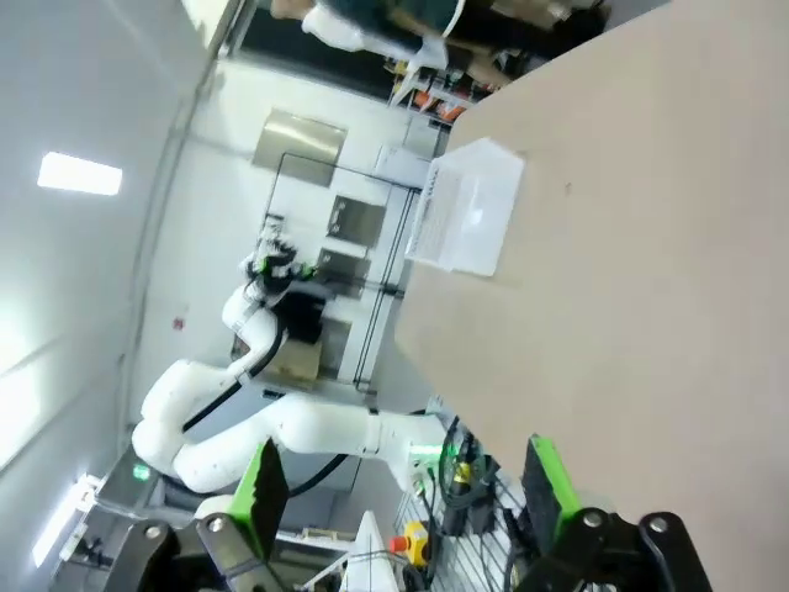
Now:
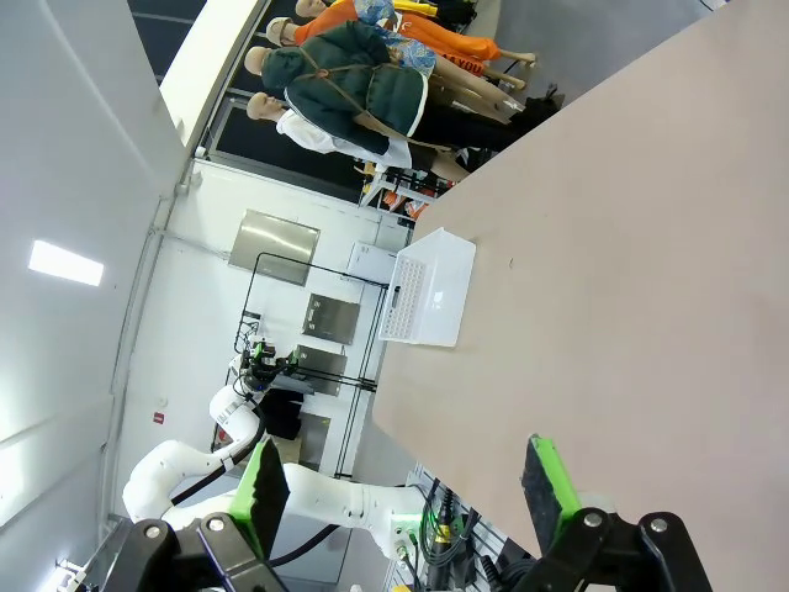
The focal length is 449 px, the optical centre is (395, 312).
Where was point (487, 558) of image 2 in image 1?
[508, 511]
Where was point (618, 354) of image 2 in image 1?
[699, 328]
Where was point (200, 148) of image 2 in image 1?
[223, 49]
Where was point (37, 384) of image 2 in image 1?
[53, 298]
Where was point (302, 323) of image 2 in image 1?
[326, 225]
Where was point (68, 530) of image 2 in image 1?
[86, 442]
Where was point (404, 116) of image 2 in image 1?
[441, 15]
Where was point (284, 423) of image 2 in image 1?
[304, 328]
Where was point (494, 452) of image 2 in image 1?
[533, 409]
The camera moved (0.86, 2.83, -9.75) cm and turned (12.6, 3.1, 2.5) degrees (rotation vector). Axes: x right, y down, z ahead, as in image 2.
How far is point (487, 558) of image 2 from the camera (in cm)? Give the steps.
Match in image 1: (508, 511)
Lens distortion: too large to triangulate
Depth by eye ~ 67.5 cm
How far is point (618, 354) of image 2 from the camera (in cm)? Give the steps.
Match in image 1: (699, 328)
Lens distortion: too large to triangulate
Depth by eye ~ 39.8 cm
